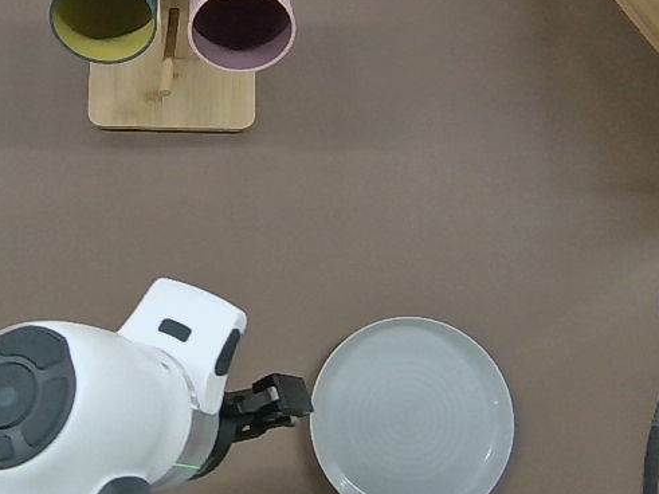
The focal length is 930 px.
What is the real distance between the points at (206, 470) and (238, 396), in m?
0.06
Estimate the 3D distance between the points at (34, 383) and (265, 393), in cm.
24.8
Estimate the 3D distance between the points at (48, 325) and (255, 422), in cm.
26.4
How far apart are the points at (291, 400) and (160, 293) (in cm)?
13.6
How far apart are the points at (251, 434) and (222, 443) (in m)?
0.06
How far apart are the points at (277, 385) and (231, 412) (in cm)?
4.0
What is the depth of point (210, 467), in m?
0.62
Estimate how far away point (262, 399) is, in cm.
64.9
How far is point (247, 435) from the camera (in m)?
0.67
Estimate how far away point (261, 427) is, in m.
0.68
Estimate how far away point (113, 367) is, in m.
0.47
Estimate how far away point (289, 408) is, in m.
0.65
